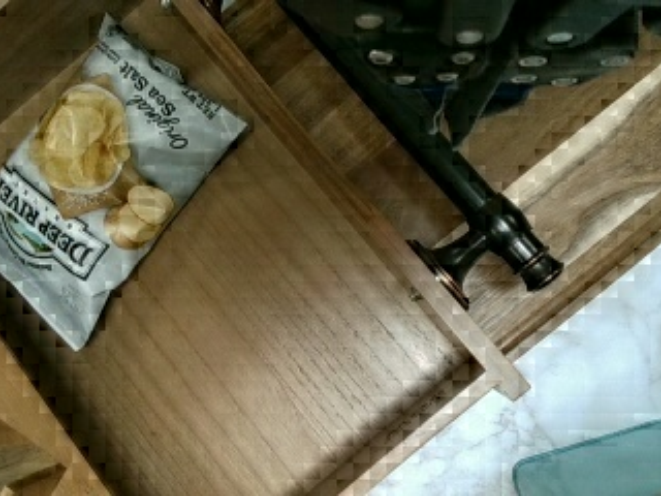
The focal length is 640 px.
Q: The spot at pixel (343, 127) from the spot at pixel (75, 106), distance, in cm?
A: about 17.5 cm
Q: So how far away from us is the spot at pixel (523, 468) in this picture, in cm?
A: about 42.0 cm
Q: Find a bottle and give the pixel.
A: not visible
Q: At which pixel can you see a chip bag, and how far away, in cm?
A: (96, 176), 39.8 cm
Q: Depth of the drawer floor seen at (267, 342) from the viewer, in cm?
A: about 41.8 cm
